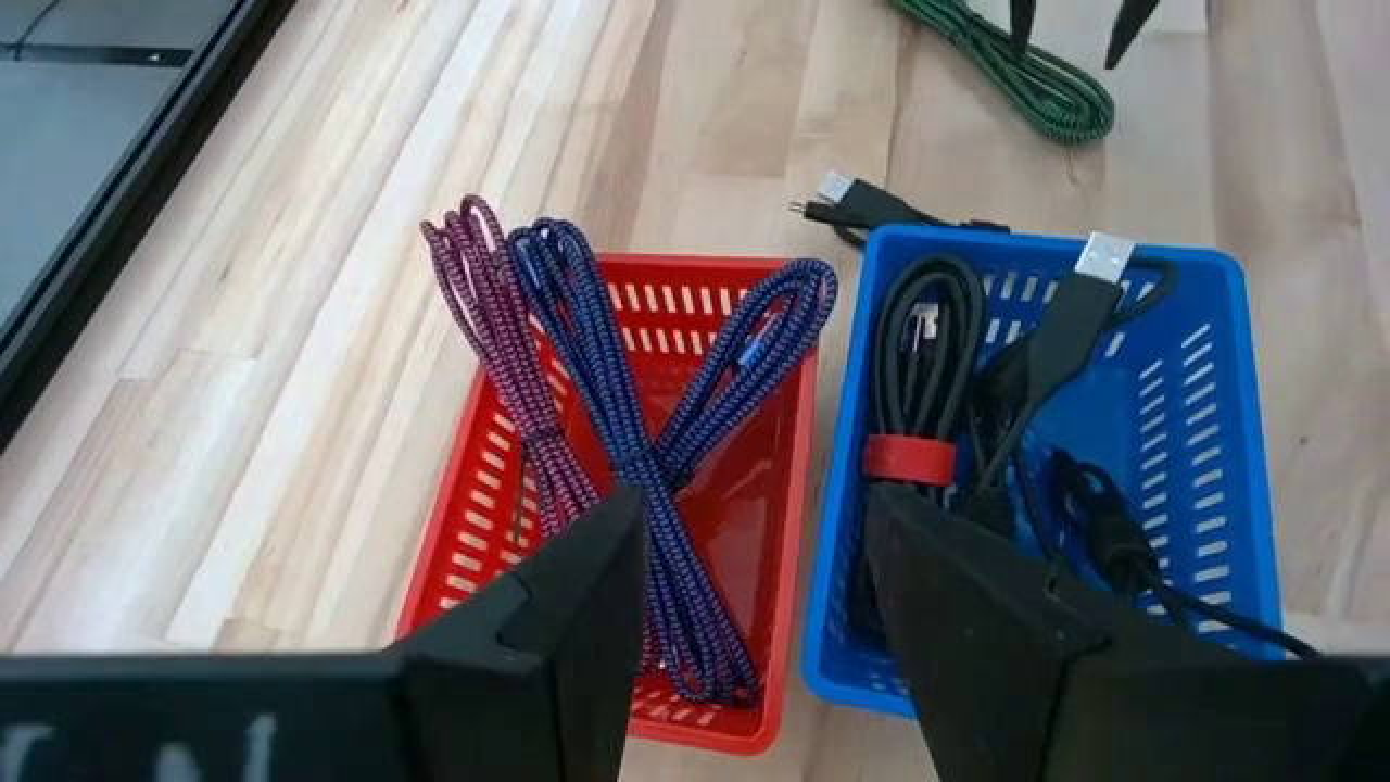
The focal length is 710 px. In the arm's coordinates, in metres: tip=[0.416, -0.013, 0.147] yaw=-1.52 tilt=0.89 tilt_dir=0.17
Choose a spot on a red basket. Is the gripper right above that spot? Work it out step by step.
Red basket: at (468, 546)
Where the gripper would land: (787, 642)
Gap right in the image ≈ -0.101 m
Gap up in the image ≈ 0.035 m
Image right, in the arm's axes = (cos(yaw), sin(yaw)) = (cos(-1.52), sin(-1.52)) = (0.051, -0.999)
Image up, in the arm's axes = (-sin(yaw), cos(yaw)) = (0.999, 0.051)
Move = gap right × image right + gap up × image up = -0.101 × (0.051, -0.999) + 0.035 × (0.999, 0.051) = (0.030, 0.103) m
Target = tip + move = (0.416, -0.013) + (0.030, 0.103) = (0.446, 0.090) m
Distance to move = √(0.030² + 0.103²) = 0.107 m
Lined up (within 0.02 m)? 0.107 ≥ 0.02, so no
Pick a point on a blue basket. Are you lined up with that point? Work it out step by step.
Blue basket: at (1206, 437)
Where the gripper would land: (787, 642)
Gap right in the image ≈ 0.129 m
Gap up in the image ≈ 0.058 m
Image right, in the arm's axes = (cos(yaw), sin(yaw)) = (cos(-1.52), sin(-1.52)) = (0.051, -0.999)
Image up, in the arm's axes = (-sin(yaw), cos(yaw)) = (0.999, 0.051)
Move = gap right × image right + gap up × image up = 0.129 × (0.051, -0.999) + 0.058 × (0.999, 0.051) = (0.065, -0.126) m
Target = tip + move = (0.416, -0.013) + (0.065, -0.126) = (0.481, -0.139) m
Distance to move = √(0.065² + (-0.126)²) = 0.142 m
Lined up (within 0.02 m)? 0.142 ≥ 0.02, so no
